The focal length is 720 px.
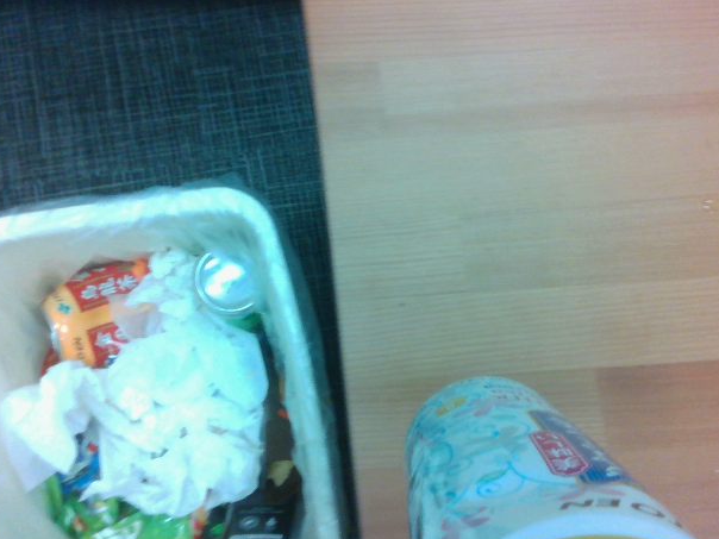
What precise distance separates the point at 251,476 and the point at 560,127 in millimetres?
336

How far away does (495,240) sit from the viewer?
0.385 meters

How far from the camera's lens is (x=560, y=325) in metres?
0.384

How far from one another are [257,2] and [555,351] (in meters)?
0.596

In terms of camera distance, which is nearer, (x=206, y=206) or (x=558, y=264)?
(x=558, y=264)

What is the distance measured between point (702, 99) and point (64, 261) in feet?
1.451

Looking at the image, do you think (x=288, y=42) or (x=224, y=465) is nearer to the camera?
(x=224, y=465)

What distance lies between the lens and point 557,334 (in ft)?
1.259

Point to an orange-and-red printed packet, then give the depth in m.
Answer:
[91,319], 0.568 m

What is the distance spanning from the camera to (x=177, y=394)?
0.560 metres

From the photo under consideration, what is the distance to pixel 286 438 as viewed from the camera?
0.538 meters

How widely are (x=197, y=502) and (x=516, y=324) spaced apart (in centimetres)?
29.2

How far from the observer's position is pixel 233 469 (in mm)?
546

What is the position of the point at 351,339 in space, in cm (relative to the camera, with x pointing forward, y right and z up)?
(38.2, -0.4, -3.7)

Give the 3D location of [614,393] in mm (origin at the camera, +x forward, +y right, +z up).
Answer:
(383, 135, -65)

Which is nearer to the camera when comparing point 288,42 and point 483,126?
point 483,126

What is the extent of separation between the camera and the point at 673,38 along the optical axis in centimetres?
38.9

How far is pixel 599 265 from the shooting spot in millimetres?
385
